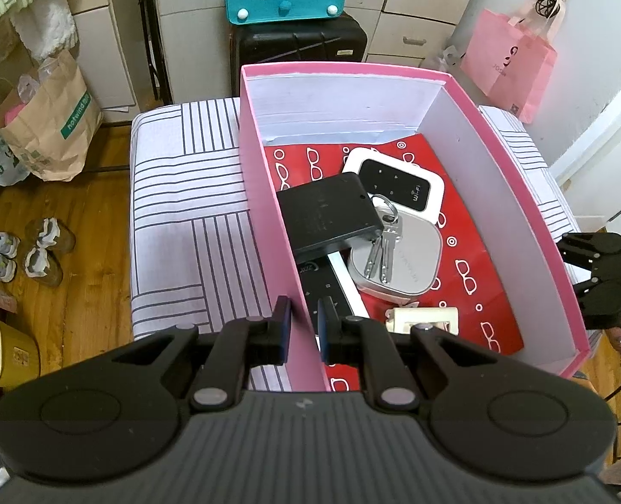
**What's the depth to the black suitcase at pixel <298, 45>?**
I'd say 68.3 cm.

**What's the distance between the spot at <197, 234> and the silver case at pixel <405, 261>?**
Around 17.7 cm.

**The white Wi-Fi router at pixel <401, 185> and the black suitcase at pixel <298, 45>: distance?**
Roughly 61.4 cm.

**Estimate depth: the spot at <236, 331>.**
Around 9.6 cm.

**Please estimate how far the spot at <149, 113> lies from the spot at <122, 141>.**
It comes to 100.7 cm.

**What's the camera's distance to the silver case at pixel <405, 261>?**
24.9 cm or so.

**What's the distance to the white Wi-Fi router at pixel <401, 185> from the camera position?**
About 28.9 cm.

